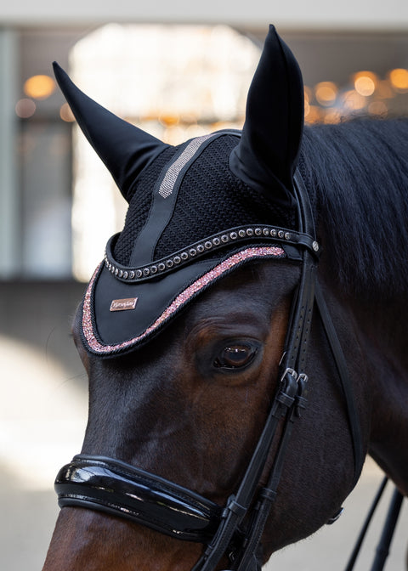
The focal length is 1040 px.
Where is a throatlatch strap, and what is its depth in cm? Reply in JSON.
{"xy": [343, 381], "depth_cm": 118.7}
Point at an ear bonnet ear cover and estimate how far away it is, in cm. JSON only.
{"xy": [185, 212], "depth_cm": 115.8}
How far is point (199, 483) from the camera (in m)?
1.097
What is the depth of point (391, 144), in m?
1.310
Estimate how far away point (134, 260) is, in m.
1.150
